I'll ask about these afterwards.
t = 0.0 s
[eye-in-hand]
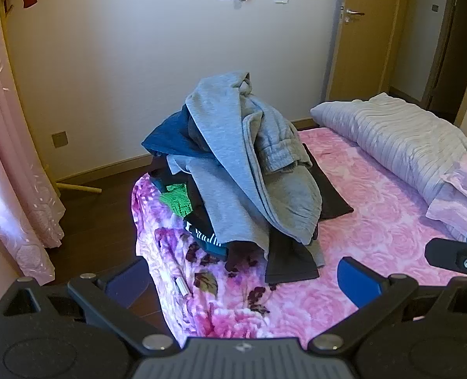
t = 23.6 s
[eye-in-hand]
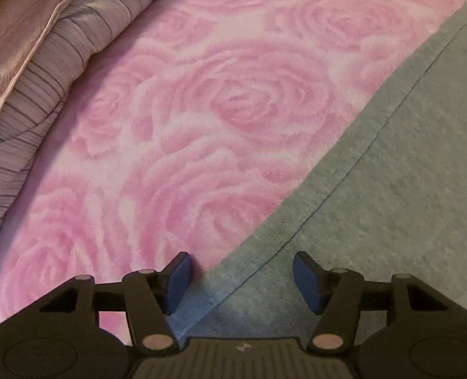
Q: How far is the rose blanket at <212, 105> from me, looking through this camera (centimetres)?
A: around 20 cm
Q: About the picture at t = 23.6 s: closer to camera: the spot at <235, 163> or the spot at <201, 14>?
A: the spot at <235, 163>
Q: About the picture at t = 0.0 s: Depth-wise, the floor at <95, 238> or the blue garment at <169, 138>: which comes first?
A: the blue garment
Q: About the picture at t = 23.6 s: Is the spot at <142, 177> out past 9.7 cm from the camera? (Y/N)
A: Y
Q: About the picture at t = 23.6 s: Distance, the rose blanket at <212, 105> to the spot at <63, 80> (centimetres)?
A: around 13 cm
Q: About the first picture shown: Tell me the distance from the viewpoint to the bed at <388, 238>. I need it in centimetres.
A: around 75 cm
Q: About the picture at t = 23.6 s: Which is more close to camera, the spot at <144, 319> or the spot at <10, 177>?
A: the spot at <144, 319>
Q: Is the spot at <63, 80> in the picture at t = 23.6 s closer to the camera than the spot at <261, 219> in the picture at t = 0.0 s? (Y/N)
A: Y
